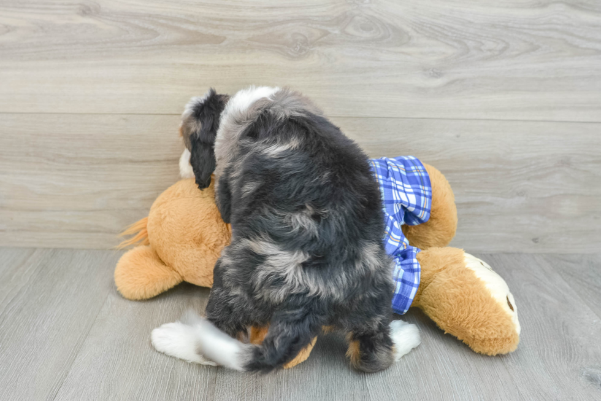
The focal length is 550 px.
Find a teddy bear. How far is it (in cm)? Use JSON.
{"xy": [436, 289], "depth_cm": 57.0}
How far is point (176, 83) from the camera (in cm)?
64.6
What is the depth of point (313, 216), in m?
0.48
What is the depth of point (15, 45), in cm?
63.4
